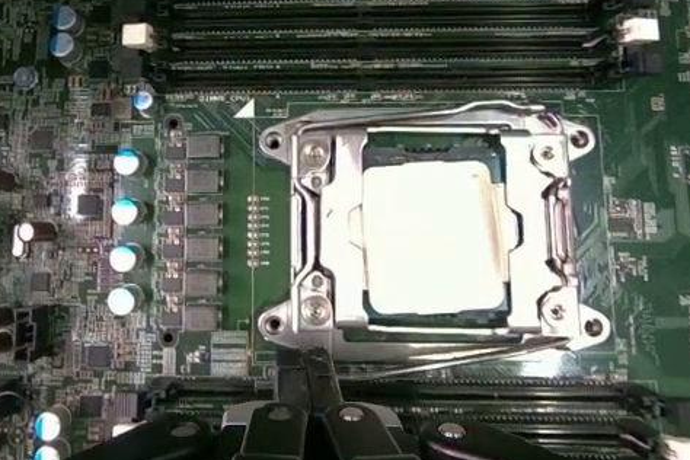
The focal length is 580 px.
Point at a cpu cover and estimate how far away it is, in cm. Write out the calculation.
Location: (307, 230)
Endpoints: (290, 247), (573, 231)
Apparent size = sqrt((573 - 290)^2 + (247 - 231)^2) = 283 px
Real size ≈ 8.3 cm
Depth = focal length * real size / apparent size = 580 * 8.3 / 283 = 17.0 cm
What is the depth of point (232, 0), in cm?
18.7
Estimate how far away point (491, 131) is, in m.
0.17
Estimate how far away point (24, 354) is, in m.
0.17
